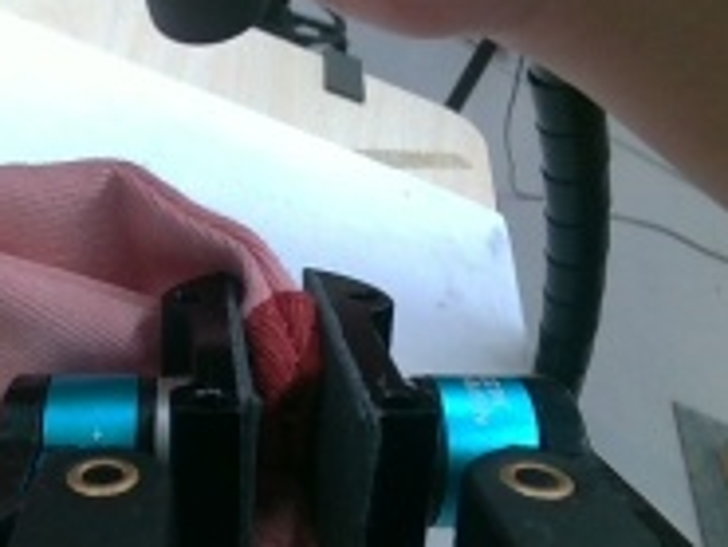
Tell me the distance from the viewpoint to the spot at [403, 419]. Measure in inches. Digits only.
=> 3.2
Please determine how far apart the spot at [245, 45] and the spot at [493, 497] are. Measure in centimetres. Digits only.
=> 35.1
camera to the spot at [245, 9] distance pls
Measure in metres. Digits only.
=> 0.160
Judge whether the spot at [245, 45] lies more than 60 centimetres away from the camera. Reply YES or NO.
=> NO.
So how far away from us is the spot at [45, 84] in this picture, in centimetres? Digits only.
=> 28.6
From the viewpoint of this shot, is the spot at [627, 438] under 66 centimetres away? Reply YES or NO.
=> NO.
